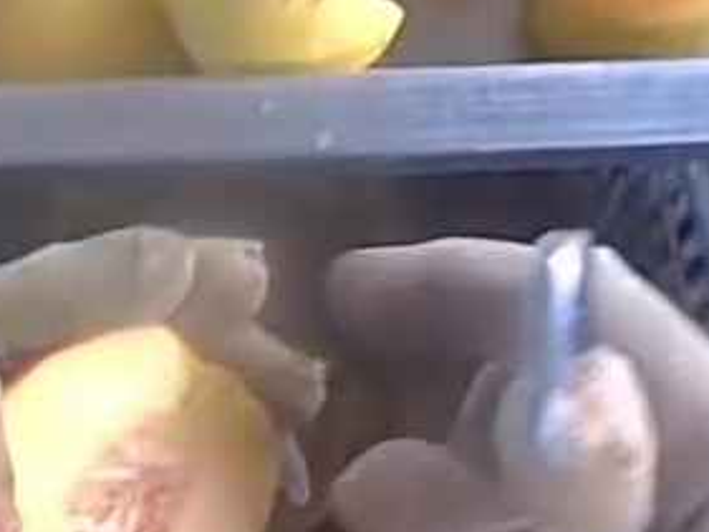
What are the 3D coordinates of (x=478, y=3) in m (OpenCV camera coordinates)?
(0.038, -0.082, 0.476)

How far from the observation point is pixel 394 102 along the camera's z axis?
14.82 inches

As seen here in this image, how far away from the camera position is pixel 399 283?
0.879ft

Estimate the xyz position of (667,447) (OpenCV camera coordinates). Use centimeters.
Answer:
(5.0, 2.9, 25.0)

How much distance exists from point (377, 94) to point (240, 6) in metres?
0.040

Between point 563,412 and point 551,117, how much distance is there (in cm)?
15.1

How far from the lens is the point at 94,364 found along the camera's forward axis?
0.265 metres

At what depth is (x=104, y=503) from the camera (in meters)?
0.270

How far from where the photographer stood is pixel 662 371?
0.816 ft

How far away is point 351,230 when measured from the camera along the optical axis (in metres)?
0.812

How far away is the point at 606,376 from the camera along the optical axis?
0.243 meters

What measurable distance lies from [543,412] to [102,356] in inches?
3.05

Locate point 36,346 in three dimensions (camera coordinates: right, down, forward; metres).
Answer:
(-0.055, 0.014, 0.260)

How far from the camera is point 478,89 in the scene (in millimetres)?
383

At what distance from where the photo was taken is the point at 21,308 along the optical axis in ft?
0.840
